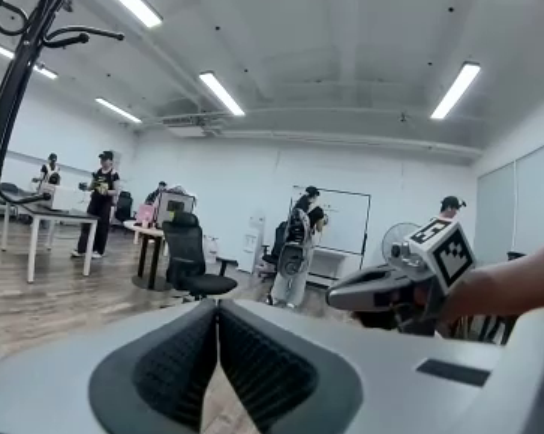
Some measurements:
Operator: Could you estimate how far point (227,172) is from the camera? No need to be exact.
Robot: about 4.9 m
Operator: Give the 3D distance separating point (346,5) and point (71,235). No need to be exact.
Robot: about 6.0 m
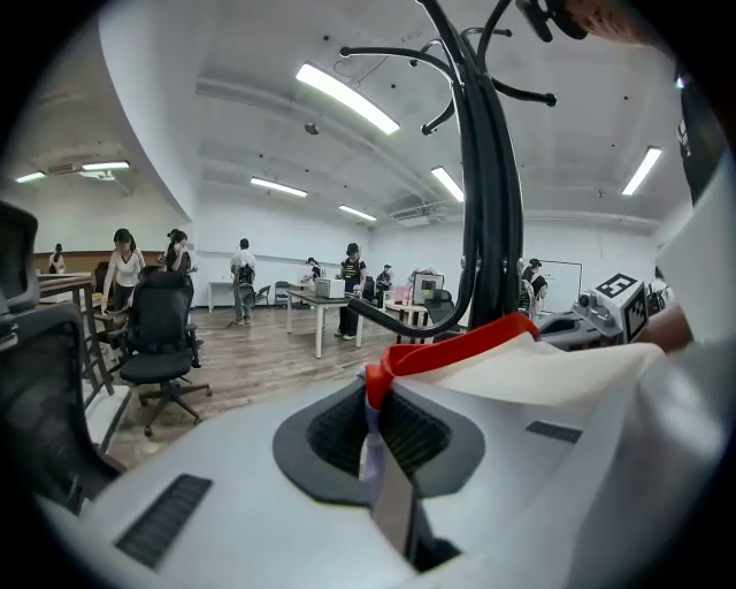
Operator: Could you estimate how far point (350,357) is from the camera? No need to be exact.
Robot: about 2.3 m
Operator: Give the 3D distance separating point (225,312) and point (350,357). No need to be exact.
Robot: about 3.5 m
